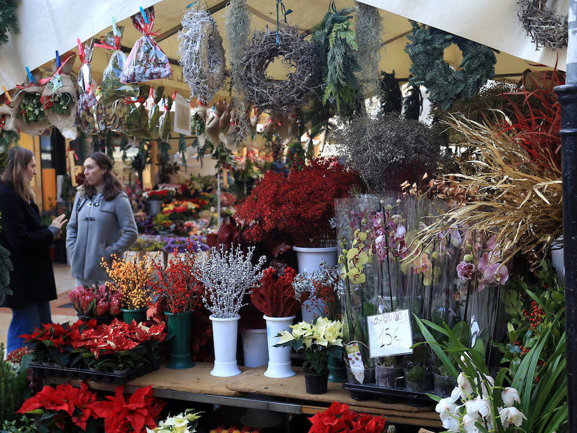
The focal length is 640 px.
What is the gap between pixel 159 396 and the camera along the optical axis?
2.86 m

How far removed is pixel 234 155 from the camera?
864 centimetres

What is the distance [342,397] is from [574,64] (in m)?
1.53

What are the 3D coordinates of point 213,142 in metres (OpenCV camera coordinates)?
(-0.48, -0.46, 4.08)

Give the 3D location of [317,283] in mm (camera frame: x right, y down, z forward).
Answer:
(131, 300, 2893)

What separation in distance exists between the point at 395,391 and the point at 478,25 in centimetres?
138

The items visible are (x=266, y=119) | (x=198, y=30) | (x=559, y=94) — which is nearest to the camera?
(x=559, y=94)

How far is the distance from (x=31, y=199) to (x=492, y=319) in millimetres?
3388

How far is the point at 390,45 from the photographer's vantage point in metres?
4.77

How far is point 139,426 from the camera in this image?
108 inches

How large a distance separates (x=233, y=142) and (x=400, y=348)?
1.84 m

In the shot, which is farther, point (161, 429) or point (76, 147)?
point (76, 147)

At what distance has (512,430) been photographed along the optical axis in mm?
1995

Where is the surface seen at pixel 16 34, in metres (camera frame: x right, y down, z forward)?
(-1.23, -0.82, 2.90)

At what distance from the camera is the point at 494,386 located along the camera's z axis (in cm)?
202

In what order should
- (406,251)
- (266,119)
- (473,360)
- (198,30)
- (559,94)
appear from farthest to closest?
1. (266,119)
2. (198,30)
3. (406,251)
4. (473,360)
5. (559,94)

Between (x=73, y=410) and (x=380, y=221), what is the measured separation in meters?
1.62

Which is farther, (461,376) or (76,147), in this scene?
(76,147)

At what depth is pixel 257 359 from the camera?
3.10m

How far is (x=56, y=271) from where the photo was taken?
10176mm

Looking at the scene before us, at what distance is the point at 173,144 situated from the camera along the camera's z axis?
13145 mm

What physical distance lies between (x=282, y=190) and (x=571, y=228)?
161 centimetres

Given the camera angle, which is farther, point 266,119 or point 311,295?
point 266,119
